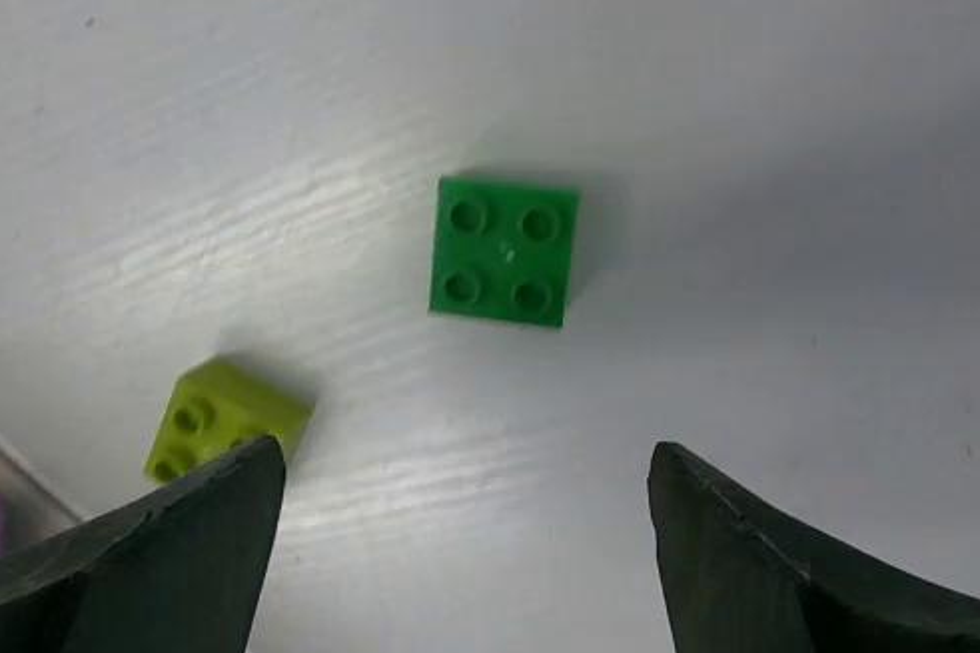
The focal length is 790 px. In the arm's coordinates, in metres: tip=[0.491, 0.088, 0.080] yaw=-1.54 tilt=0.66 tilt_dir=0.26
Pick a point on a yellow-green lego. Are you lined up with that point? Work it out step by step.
Yellow-green lego: pixel (224, 420)
Spot straight below the gripper: (510, 381)
Offset right in the picture ≈ -0.070 m
Offset up in the picture ≈ -0.008 m
Picture right, in the arm's axes = (cos(yaw), sin(yaw)) = (cos(-1.54), sin(-1.54)) = (0.031, -1.000)
Picture up, in the arm's axes = (-sin(yaw), cos(yaw)) = (1.000, 0.031)
Move = offset right × picture right + offset up × picture up = -0.070 × (0.031, -1.000) + (-0.008) × (1.000, 0.031) = (-0.010, 0.070) m
Goal = tip + move = (0.491, 0.088) + (-0.010, 0.070) = (0.481, 0.158) m
Length of the move = √((-0.010)² + 0.070²) = 0.071 m
Lined up (within 0.02 m)? 0.071 ≥ 0.02, so no
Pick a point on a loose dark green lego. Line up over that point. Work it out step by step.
Loose dark green lego: pixel (505, 252)
Spot straight below the gripper: (510, 381)
Offset right in the picture ≈ 0.002 m
Offset up in the picture ≈ 0.036 m
Picture right, in the arm's axes = (cos(yaw), sin(yaw)) = (cos(-1.54), sin(-1.54)) = (0.031, -1.000)
Picture up, in the arm's axes = (-sin(yaw), cos(yaw)) = (1.000, 0.031)
Move = offset right × picture right + offset up × picture up = 0.002 × (0.031, -1.000) + 0.036 × (1.000, 0.031) = (0.036, -0.001) m
Goal = tip + move = (0.491, 0.088) + (0.036, -0.001) = (0.527, 0.087) m
Length of the move = √(0.036² + (-0.001)²) = 0.036 m
Lined up before the move (within 0.02 m)? 0.036 ≥ 0.02, so no
